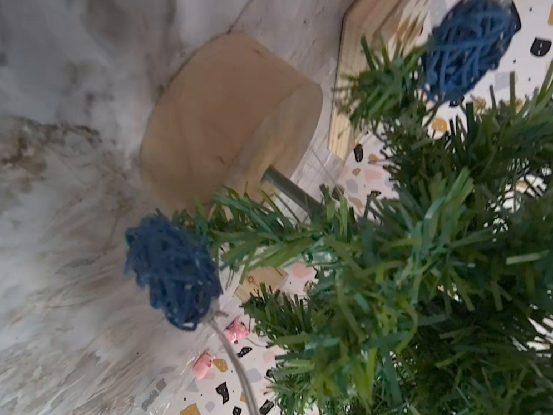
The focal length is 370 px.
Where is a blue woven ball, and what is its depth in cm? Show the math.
Position in the image: (473, 34)
Endpoints: (436, 27), (490, 70)
Apparent span = √((490 - 436)² + (70 - 27)²) = 69 px
Actual span ≈ 2.4 cm
Depth = focal length · actual span / apparent span = 370 · 2.4 / 69 = 12.9 cm
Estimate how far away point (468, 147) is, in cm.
15.2
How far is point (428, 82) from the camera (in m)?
0.133
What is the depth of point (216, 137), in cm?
17.4
